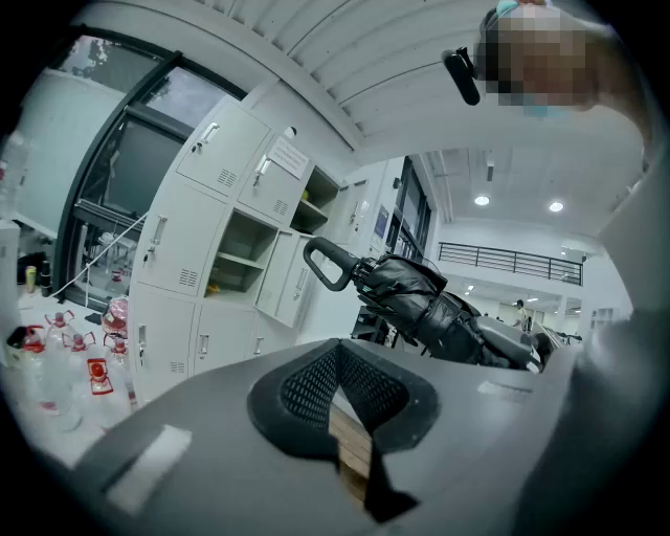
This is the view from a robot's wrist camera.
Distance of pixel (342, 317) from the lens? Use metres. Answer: 1.194 metres
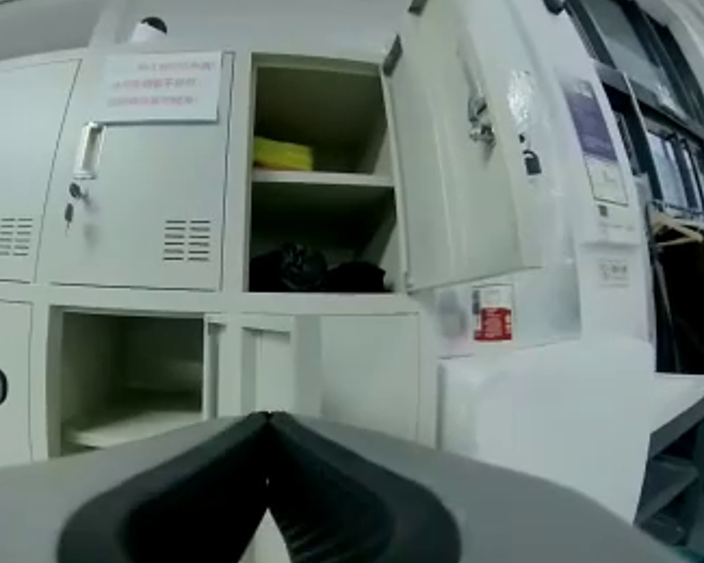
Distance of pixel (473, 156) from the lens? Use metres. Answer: 0.340 metres
